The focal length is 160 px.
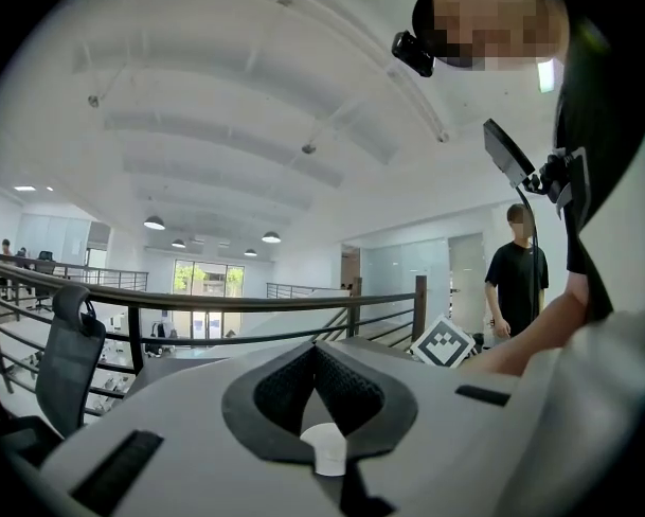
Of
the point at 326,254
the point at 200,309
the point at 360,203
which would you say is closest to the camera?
the point at 200,309

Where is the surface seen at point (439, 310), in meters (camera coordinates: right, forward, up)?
(3.225, 3.768, -1.437)

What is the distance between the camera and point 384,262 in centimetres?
530.6

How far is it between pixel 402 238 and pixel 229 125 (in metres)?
5.150

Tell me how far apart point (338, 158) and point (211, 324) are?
31.099ft

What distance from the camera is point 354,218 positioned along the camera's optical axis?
3.801m

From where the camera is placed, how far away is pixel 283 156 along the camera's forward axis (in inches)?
128.32

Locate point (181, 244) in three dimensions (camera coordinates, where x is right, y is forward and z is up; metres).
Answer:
(-5.557, 5.061, 0.586)

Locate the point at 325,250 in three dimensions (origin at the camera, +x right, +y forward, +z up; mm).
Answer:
(98, 4867, 243)

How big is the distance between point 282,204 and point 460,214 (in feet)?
16.076

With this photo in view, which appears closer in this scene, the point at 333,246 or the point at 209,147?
the point at 209,147

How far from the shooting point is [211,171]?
3.481 metres

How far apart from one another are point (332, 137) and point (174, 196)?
202.57 inches

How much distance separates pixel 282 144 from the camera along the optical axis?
295.8 centimetres

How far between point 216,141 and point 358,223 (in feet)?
11.819

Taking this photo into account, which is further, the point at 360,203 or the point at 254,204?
the point at 254,204

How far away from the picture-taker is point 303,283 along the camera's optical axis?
5.713 metres

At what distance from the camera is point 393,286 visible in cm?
496.9

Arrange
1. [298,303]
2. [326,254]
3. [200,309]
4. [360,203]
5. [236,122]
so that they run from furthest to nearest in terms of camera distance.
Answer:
[326,254]
[360,203]
[236,122]
[298,303]
[200,309]

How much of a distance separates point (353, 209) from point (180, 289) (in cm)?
740.2

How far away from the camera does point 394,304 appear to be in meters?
4.910

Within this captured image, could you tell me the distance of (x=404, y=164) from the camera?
280.0 centimetres

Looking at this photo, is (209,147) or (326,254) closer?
(209,147)
